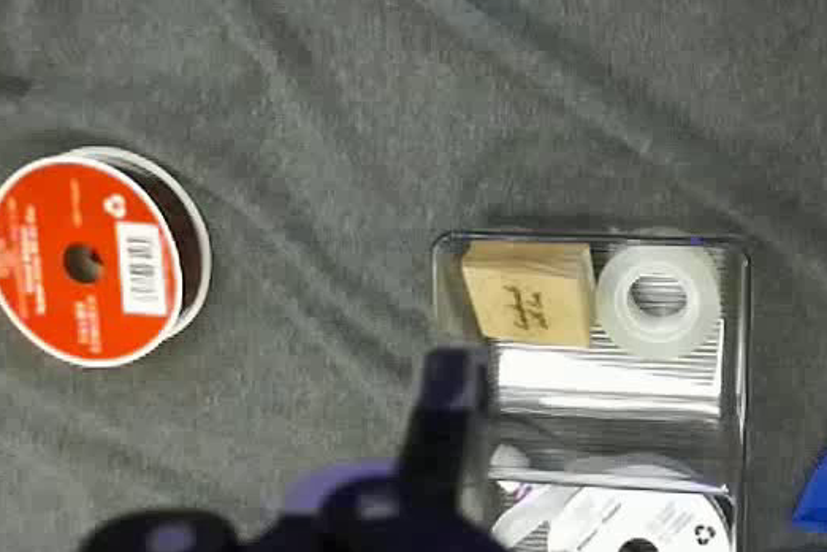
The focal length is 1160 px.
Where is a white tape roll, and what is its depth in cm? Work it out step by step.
Location: (656, 335)
Opposite edges: (598, 302), (720, 302)
Span in pixels = 720 − 598 = 122 px
Physical span ≈ 5.3 cm
Depth = focal length × physical span ÷ span in pixels = 1160 × 5.3 ÷ 122 = 50.4 cm
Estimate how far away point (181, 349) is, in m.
0.570
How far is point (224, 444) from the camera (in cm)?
58.3
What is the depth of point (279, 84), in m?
0.522
